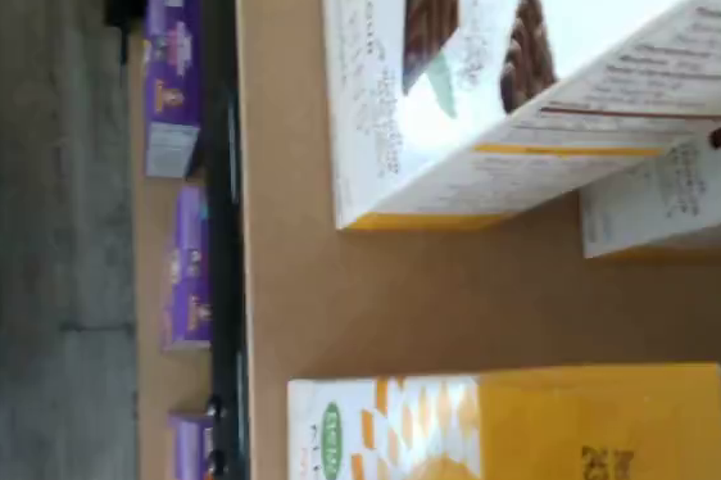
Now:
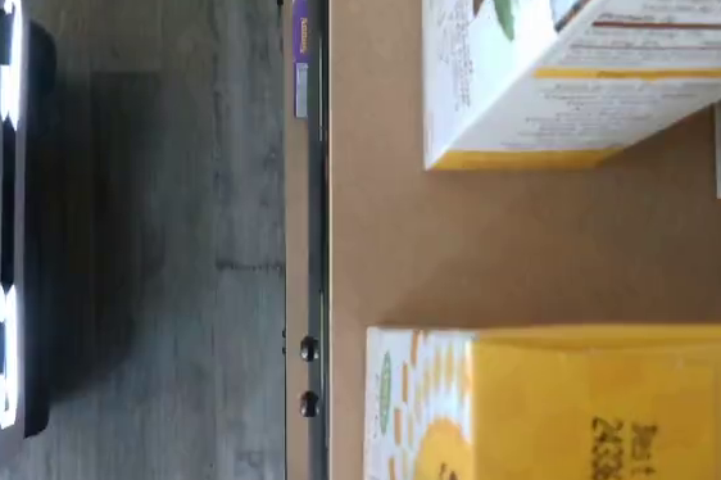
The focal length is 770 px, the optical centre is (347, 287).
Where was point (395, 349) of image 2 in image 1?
[345, 399]
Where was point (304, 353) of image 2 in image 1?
[211, 411]
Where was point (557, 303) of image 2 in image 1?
[459, 353]
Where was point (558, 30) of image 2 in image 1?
[508, 112]
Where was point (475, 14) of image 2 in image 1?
[405, 93]
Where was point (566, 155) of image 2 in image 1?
[466, 218]
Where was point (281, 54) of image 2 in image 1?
[126, 113]
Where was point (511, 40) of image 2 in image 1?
[452, 118]
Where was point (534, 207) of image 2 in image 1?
[435, 265]
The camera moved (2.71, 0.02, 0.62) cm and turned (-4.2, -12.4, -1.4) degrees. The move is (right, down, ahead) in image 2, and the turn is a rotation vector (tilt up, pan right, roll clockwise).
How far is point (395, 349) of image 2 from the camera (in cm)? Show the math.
Match in image 1: (345, 399)
Lens distortion: small
Corrected for the turn = (345, 399) rotated by (4.2, 12.4, 1.4) degrees = (511, 346)
Disparity in x = 511 − 395 = 116 px
Pixels from centre = 511 − 347 = 164 px
Depth = (focal length × move right − pixels from centre × move ahead) ÷ disparity = (770 × 2.71 − 164 × 0.62) ÷ 116 = (2086.7 − 101.68) ÷ 116 = 1985.02 ÷ 116 = 17.1 cm
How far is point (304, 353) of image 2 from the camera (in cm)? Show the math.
Match in image 1: (211, 411)
Lens distortion: small
Corrected for the turn = (211, 411) rotated by (4.2, 12.4, 1.4) degrees = (377, 351)
Disparity in x = 377 − 304 = 73 px
Pixels from centre = 377 − 347 = 30 px
Depth = (focal length × move right − pixels from centre × move ahead) ÷ disparity = (770 × 2.71 − 30 × 0.62) ÷ 73 = (2086.7 − 18.6) ÷ 73 = 2068.1 ÷ 73 = 28.3 cm
